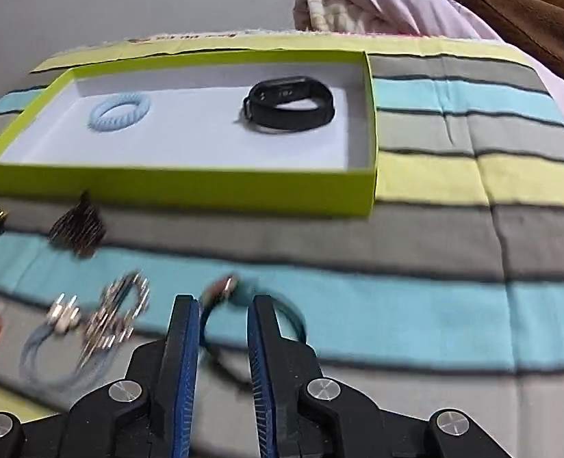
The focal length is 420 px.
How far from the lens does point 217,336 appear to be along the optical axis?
0.19 meters

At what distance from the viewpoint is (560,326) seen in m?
0.17

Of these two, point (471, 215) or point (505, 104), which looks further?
point (505, 104)

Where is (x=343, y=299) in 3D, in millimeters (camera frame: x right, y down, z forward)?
(30, 34, 201)

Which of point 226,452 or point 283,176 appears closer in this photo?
point 226,452

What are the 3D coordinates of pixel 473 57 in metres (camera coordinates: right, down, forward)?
(0.192, -0.161, 0.356)

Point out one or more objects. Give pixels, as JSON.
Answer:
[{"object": "pale blue bracelet", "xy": [58, 350]}]

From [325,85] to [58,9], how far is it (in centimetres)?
115.2

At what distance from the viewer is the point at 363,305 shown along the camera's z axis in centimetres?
19.7

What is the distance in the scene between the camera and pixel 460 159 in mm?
261

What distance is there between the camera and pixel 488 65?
345 mm

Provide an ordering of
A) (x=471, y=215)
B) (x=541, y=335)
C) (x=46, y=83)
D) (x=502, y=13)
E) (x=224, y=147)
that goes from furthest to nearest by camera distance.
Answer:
(x=502, y=13), (x=46, y=83), (x=224, y=147), (x=471, y=215), (x=541, y=335)

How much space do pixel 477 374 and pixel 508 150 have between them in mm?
166

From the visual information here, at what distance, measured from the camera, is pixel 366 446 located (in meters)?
0.07

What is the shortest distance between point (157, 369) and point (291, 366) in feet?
0.10

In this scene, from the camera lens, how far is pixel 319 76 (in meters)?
0.33

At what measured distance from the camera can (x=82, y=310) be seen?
0.20 m

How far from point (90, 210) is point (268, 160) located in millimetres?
118
